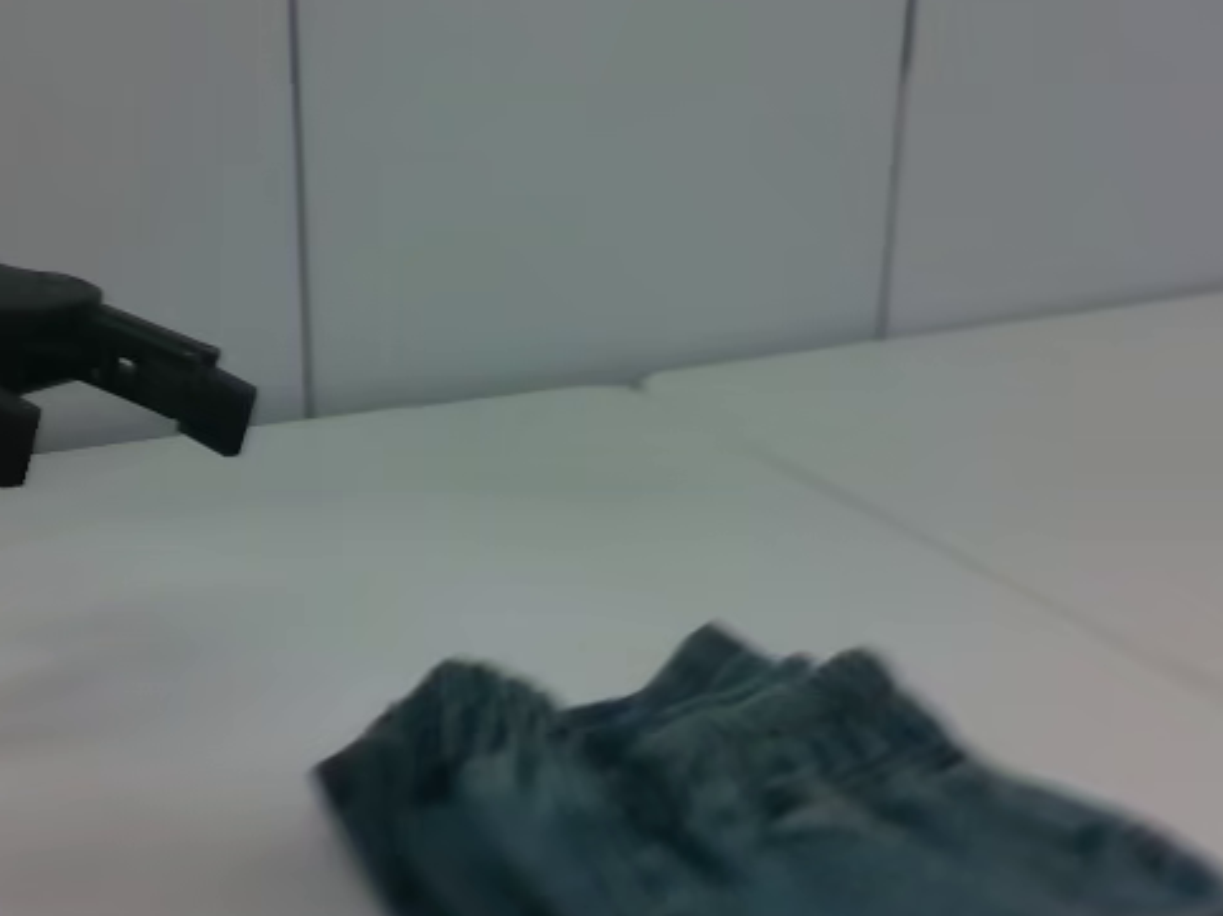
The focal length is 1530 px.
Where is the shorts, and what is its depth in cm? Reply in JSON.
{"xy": [780, 823], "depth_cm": 45.0}
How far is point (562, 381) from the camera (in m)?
0.896
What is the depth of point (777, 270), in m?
0.924
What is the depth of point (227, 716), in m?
0.526
